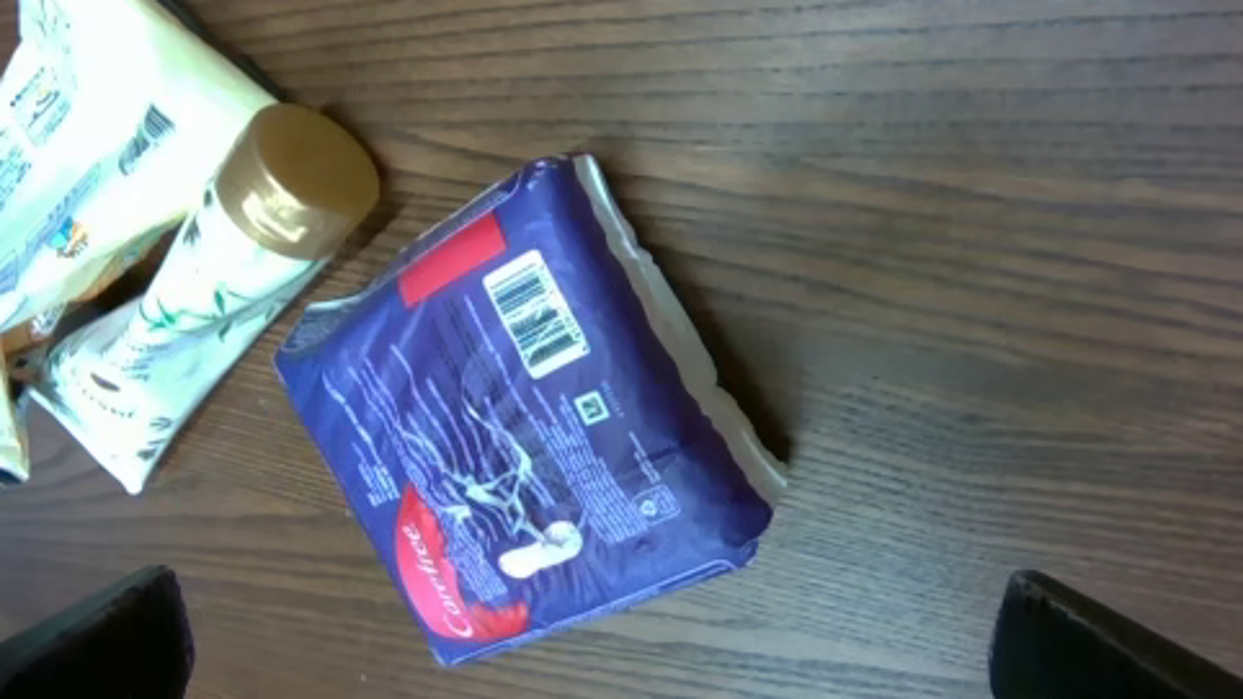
the purple pack seen at <550, 457> how wide
1. 0.07 meters
2. 0.12 meters
2.
Determine the distance from the purple pack seen at <550, 457> to the packet seen at <81, 166>.
1. 0.39 meters
2. 0.22 meters
2.
What distance is the purple pack seen at <550, 457> from the camera at?
1. 0.24 meters
2. 0.73 meters
3. 0.42 meters
1.
